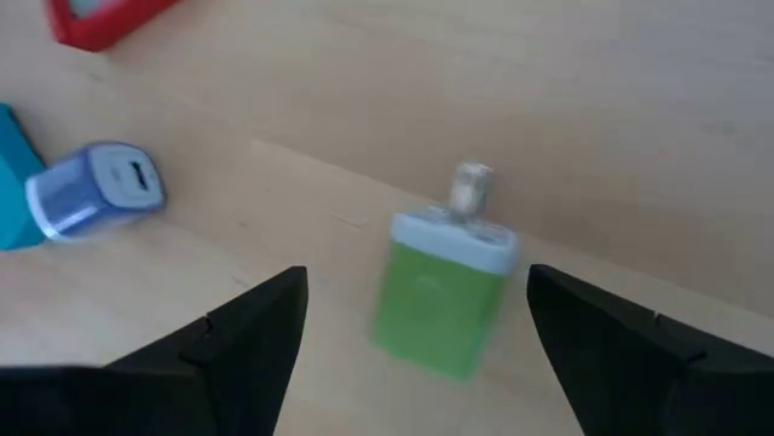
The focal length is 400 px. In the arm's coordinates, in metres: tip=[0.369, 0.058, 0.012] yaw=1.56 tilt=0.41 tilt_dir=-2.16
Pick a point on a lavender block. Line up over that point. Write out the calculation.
Lavender block: pixel (94, 190)
Where the gripper would land: (424, 284)
Offset right in the image ≈ -0.121 m
Offset up in the image ≈ 0.023 m
Image right, in the arm's axes = (cos(yaw), sin(yaw)) = (cos(1.56), sin(1.56)) = (0.011, 1.000)
Image up, in the arm's axes = (-sin(yaw), cos(yaw)) = (-1.000, 0.011)
Move = offset right × image right + offset up × image up = -0.121 × (0.011, 1.000) + 0.023 × (-1.000, 0.011) = (-0.024, -0.121) m
Goal = tip + move = (0.369, 0.058) + (-0.024, -0.121) = (0.345, -0.063) m
Distance to move = √((-0.024)² + (-0.121)²) = 0.123 m
Lined up already (within 0.02 m)? 0.123 ≥ 0.02, so no
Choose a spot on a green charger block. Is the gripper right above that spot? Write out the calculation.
Green charger block: pixel (438, 294)
Where the gripper would land: (424, 284)
Offset right in the image ≈ 0.005 m
Offset up in the image ≈ -0.001 m
Image right, in the arm's axes = (cos(yaw), sin(yaw)) = (cos(1.56), sin(1.56)) = (0.011, 1.000)
Image up, in the arm's axes = (-sin(yaw), cos(yaw)) = (-1.000, 0.011)
Move = offset right × image right + offset up × image up = 0.005 × (0.011, 1.000) + (-0.001) × (-1.000, 0.011) = (0.001, 0.005) m
Goal = tip + move = (0.369, 0.058) + (0.001, 0.005) = (0.370, 0.063) m
Distance to move = √(0.001² + 0.005²) = 0.005 m
Lined up (within 0.02 m)? 0.005 < 0.02, so yes
